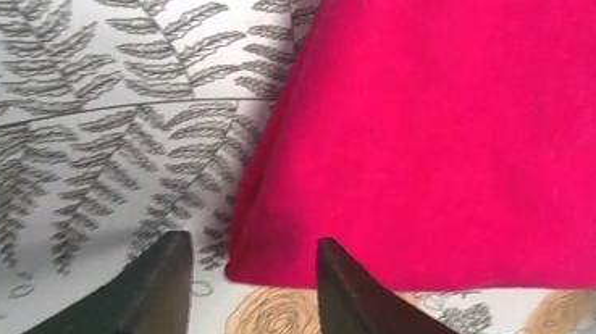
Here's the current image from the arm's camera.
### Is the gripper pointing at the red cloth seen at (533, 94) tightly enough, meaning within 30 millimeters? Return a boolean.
false

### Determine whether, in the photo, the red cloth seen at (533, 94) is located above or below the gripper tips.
above

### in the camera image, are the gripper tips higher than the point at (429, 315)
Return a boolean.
true

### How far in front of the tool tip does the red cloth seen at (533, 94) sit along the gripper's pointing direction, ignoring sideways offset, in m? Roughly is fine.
0.05 meters

